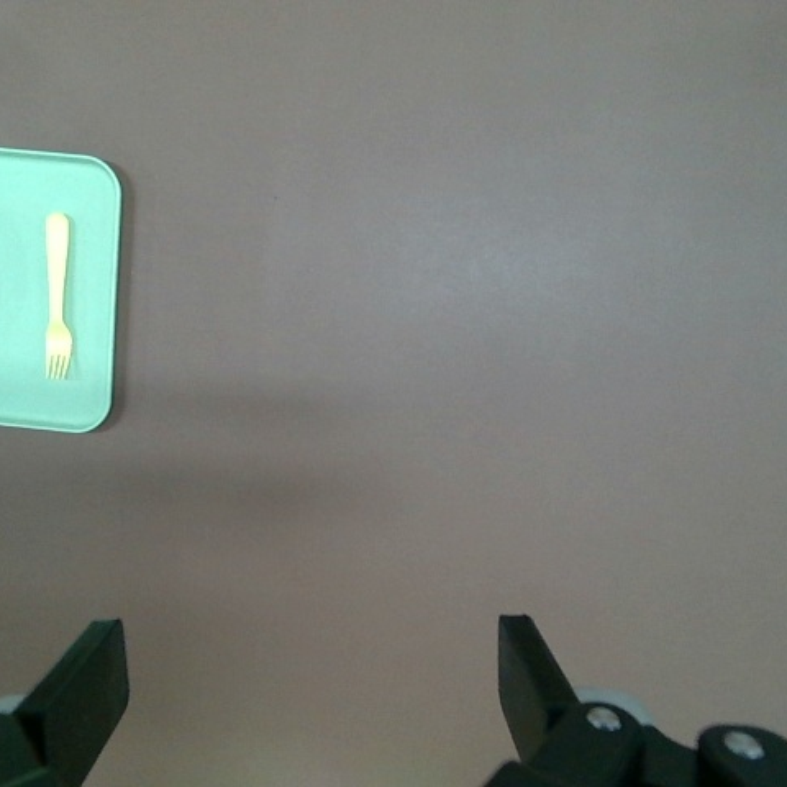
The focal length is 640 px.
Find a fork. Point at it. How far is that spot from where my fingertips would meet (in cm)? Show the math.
Where the fingertips would meet: pixel (312, 627), depth ≈ 16.4 cm
Fork: pixel (58, 295), depth ≈ 61.5 cm
Forward = object depth − fingertip depth = 61.5 − 16.4 = 45.1 cm
Right of the fingertips ≈ -27.8 cm
Down from the fingertips ≈ -15.7 cm
Straight-line distance = √(forward² + right² + down²) = √(45.1² + (-27.8)² + (-15.7)²) = 55.3 cm
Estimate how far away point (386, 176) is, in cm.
59.6
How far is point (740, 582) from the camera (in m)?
0.636
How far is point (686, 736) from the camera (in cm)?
65.9
